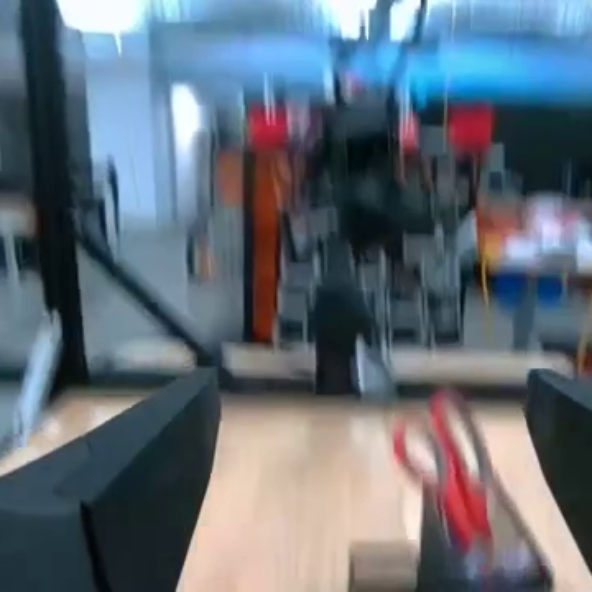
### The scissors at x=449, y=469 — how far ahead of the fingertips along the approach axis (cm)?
About 20.1 centimetres, forward only.

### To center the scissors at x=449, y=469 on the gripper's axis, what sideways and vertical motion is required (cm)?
Go 7.9 centimetres right and 18.0 centimetres down.

